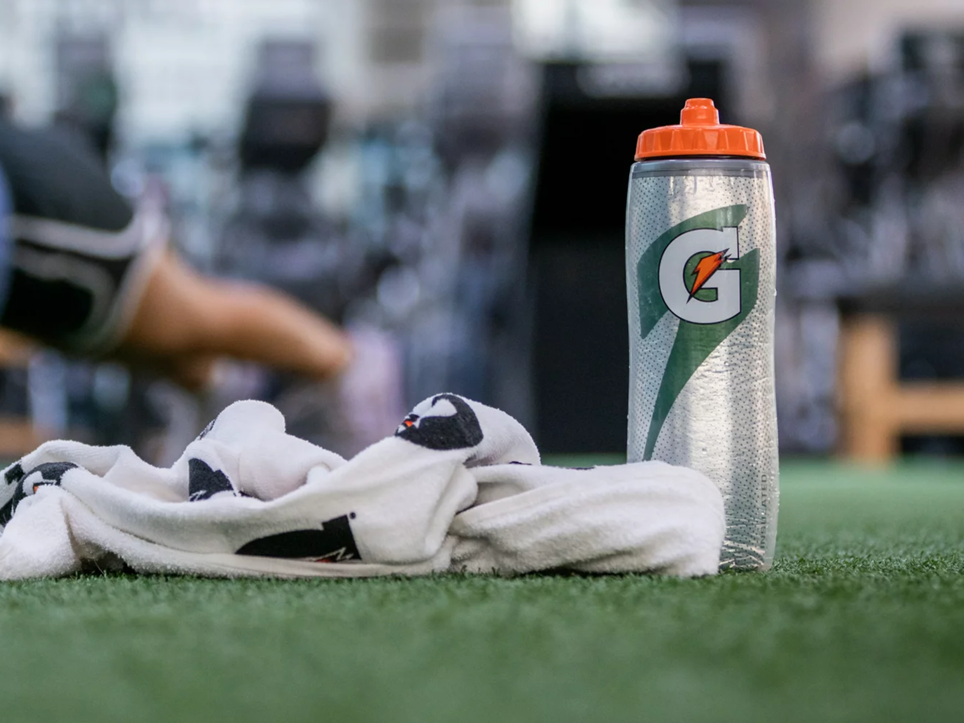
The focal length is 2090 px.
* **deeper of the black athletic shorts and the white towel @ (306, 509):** the black athletic shorts
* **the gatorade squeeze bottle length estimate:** 0.30 m
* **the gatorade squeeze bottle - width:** 0.09 m
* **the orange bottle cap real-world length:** 0.08 m
